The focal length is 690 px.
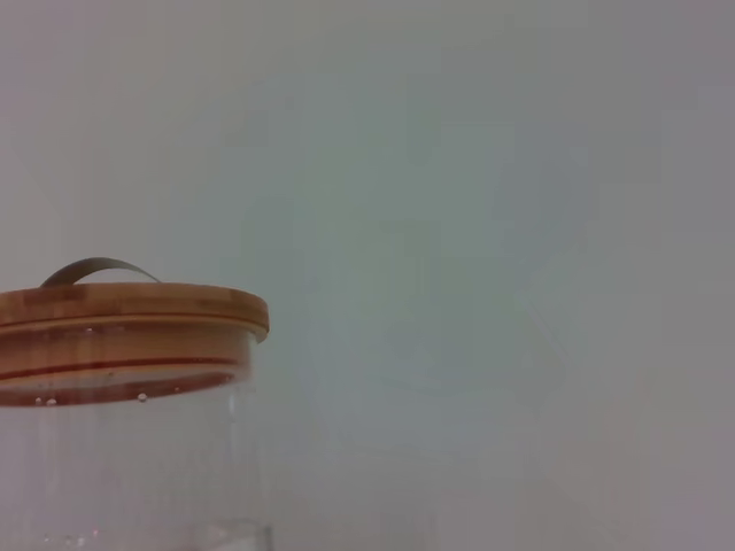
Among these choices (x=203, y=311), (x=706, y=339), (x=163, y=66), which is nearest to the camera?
(x=203, y=311)

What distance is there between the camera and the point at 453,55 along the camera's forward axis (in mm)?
494

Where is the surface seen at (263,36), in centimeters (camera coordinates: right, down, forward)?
(-8.4, -18.1, 52.5)

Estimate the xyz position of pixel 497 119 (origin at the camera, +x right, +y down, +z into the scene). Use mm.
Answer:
(84, -109, 481)

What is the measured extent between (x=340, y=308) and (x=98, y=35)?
29.4cm

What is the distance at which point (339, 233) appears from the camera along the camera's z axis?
49.3 cm

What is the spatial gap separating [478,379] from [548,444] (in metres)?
0.060

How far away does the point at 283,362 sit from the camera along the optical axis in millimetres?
490

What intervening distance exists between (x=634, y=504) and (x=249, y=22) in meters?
0.431

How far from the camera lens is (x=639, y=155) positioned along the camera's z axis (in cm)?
46.0

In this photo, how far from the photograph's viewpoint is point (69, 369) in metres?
0.278

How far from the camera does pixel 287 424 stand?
483 millimetres

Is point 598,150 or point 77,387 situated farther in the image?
point 598,150

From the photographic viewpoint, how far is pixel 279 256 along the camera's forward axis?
500 millimetres

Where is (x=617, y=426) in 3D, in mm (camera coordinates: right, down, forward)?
(153, 94, 443)

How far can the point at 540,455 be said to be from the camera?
449 mm

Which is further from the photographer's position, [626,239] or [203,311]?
[626,239]

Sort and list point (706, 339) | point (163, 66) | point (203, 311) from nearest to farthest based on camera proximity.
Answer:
point (203, 311)
point (706, 339)
point (163, 66)

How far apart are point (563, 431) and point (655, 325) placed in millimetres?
89

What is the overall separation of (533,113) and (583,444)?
223 mm

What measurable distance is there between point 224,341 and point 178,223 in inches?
9.07

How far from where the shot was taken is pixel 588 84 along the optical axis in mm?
473

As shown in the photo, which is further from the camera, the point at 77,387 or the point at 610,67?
the point at 610,67
